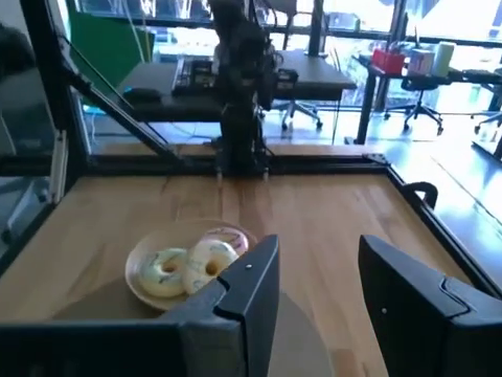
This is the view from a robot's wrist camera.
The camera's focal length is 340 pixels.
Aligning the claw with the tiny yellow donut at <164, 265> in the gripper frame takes 198 mm to the left and 224 mm down.
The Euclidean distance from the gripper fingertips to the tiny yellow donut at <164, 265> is 444 mm.
